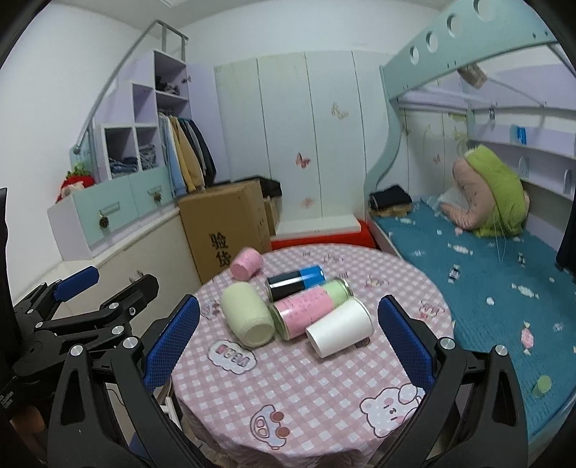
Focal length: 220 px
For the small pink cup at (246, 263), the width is 3.6 in.
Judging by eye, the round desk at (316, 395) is 9.4 in from the camera.
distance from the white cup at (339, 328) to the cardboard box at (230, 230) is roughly 39.8 in
